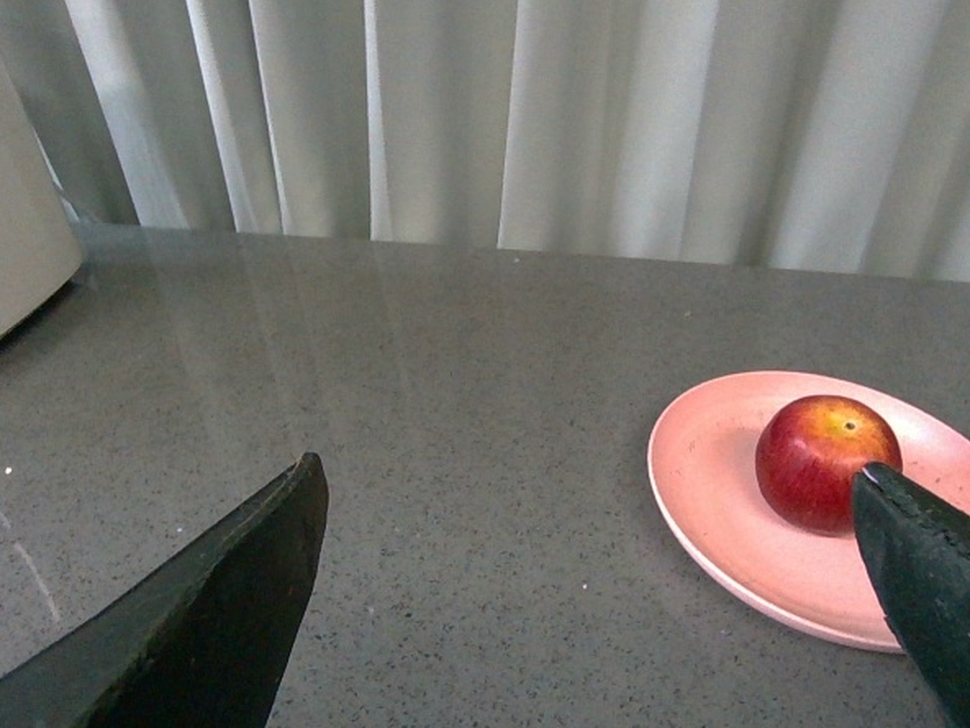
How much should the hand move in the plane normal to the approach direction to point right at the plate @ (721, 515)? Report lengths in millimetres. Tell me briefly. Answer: Shift 116 millimetres to the right and 227 millimetres down.
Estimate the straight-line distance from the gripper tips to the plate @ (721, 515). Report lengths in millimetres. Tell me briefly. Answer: 337 millimetres, roughly.
